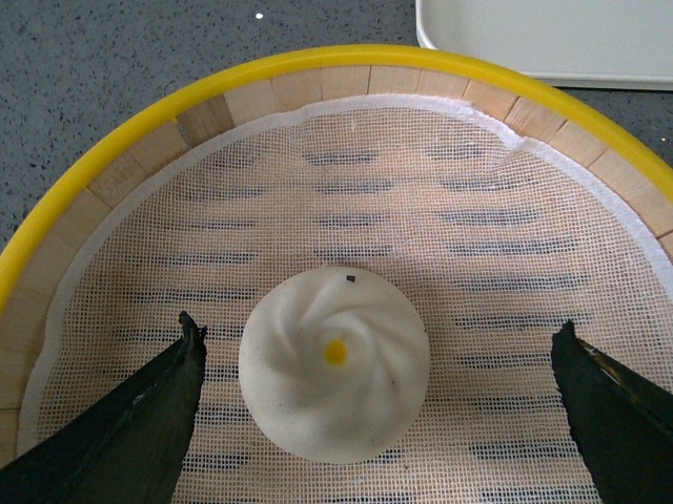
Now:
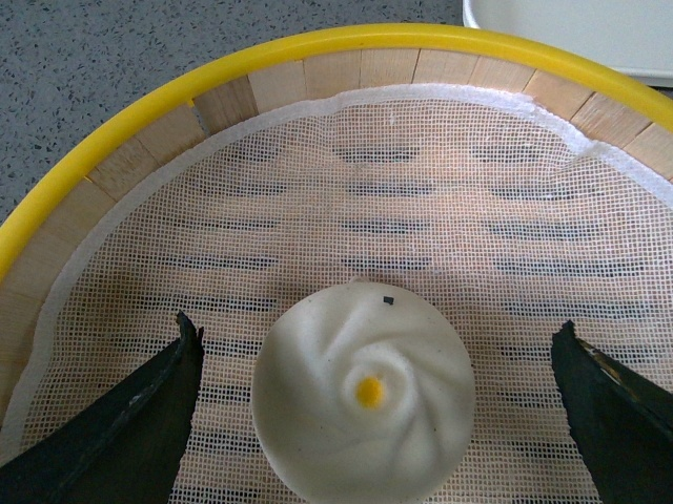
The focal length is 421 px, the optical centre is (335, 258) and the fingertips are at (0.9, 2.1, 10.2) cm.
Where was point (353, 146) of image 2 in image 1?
[320, 151]
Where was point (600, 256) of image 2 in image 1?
[538, 236]
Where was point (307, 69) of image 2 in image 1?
[275, 87]
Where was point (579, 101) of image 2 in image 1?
[509, 104]
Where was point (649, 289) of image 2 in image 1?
[579, 262]
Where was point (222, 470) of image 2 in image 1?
[216, 438]
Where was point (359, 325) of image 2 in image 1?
[326, 299]
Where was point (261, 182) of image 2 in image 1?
[240, 186]
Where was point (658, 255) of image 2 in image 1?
[585, 232]
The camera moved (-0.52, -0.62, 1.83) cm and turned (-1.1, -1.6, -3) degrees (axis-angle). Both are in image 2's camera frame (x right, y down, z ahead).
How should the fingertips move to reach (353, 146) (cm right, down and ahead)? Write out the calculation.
Match in image 1: (320, 151)
Lens distortion: small
With the camera's turn undone = (320, 151) rotated by (1.1, 1.6, 3) degrees = (338, 142)
Disparity in x = 338 - 353 = -15 px
Pixels from centre = 338 - 335 = 3 px
Depth = (focal length * move right - pixels from centre * move ahead) / disparity = (421 * (-0.52) - 3 * 1.83) / (-15) = (-218.92 - 5.49) / (-15) = -224.41 / (-15) = 15.0 cm
Right of the camera = (x - centre x) * depth / focal length = (353 - 335) * 15.0 / 421 = 0.6 cm
Down from the camera = (y - centre y) * depth / focal length = (146 - 258) * 15.0 / 421 = -4.0 cm
From the fingertips = (right, down, depth) - fingertips = (0.6, -4.0, 15.0) - (0.9, 2.1, 10.2) = (-0.3, -6.1, 4.8) cm
If I closed now, would that point be between the fingertips? no
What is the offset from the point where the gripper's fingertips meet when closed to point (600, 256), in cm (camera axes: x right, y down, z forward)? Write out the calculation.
Match in image 1: (538, 236)
Lens distortion: small
With the camera's turn undone = (538, 236) rotated by (1.1, 1.6, 3) degrees = (554, 239)
Disparity in x = 554 - 600 = -46 px
Pixels from centre = 554 - 335 = 219 px
Depth = (focal length * move right - pixels from centre * move ahead) / disparity = (421 * (-0.52) - 219 * 1.83) / (-46) = (-218.92 - 400.77) / (-46) = -619.69 / (-46) = 13.5 cm
Right of the camera = (x - centre x) * depth / focal length = (600 - 335) * 13.5 / 421 = 8.5 cm
Down from the camera = (y - centre y) * depth / focal length = (256 - 258) * 13.5 / 421 = -0.1 cm
From the fingertips = (right, down, depth) - fingertips = (8.5, -0.1, 13.5) - (0.9, 2.1, 10.2) = (7.6, -2.2, 3.3) cm
If I closed now, would that point be between the fingertips? no
